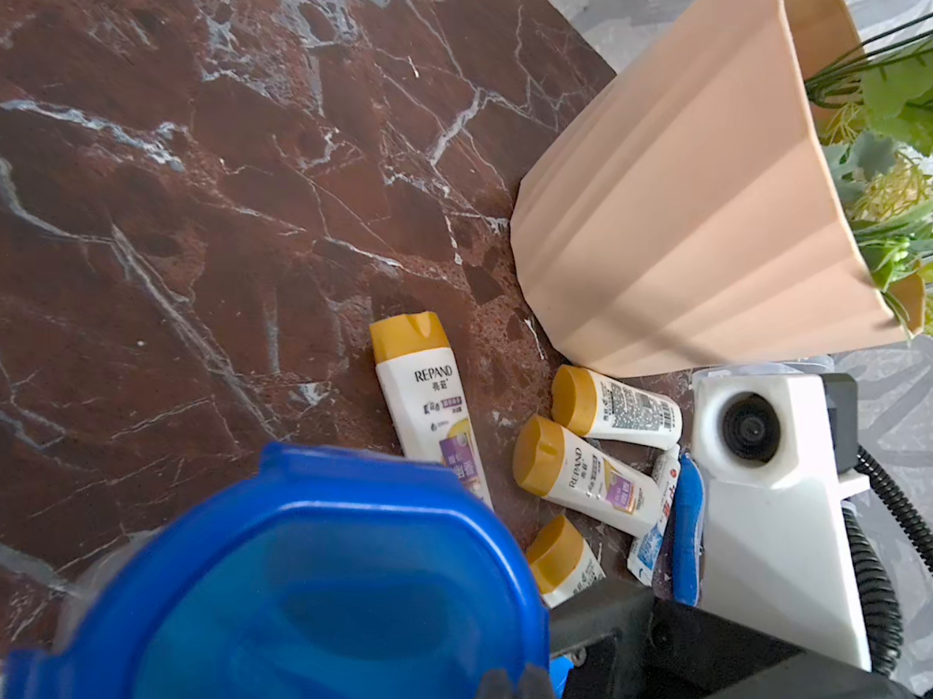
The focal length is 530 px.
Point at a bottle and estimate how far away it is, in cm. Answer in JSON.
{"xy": [417, 379], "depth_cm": 25.1}
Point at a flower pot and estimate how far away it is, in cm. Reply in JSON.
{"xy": [681, 237], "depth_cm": 24.6}
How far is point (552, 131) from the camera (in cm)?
40.9
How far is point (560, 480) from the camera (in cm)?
30.7
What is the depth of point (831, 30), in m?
0.313
